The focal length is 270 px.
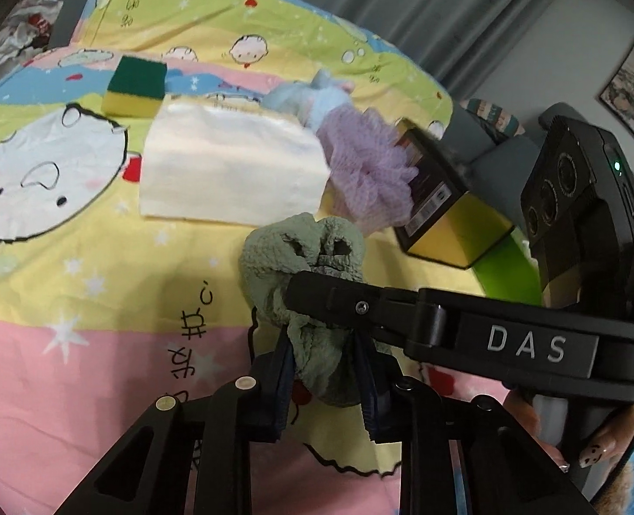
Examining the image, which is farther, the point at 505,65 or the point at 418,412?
the point at 505,65

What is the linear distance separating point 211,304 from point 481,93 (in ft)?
5.565

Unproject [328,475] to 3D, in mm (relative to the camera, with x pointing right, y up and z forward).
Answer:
(4, -100, 94)

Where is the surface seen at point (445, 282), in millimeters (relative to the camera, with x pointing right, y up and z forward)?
(136, -26, 262)

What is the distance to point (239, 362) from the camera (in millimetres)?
120

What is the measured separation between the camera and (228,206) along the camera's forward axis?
157 mm

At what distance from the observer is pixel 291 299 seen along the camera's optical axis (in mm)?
110

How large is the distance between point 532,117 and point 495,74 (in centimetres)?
36.6

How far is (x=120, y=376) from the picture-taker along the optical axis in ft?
0.283

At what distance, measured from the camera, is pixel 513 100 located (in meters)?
0.970

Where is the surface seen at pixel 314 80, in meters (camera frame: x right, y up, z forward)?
(-0.004, 0.163, 0.210)

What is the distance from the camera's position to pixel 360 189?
0.202 meters

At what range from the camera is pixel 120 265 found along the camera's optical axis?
0.118 m

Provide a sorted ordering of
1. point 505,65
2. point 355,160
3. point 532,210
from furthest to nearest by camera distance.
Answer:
point 505,65 → point 355,160 → point 532,210

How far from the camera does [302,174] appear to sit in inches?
6.54

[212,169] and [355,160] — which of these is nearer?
[212,169]

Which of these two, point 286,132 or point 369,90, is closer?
point 286,132

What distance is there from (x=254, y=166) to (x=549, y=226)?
0.163 metres

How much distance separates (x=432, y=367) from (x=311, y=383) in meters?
0.112

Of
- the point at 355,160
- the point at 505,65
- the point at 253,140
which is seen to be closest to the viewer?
the point at 253,140

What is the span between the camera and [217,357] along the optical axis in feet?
0.381

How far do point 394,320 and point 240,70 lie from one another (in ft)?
1.662

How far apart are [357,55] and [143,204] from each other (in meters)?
0.595
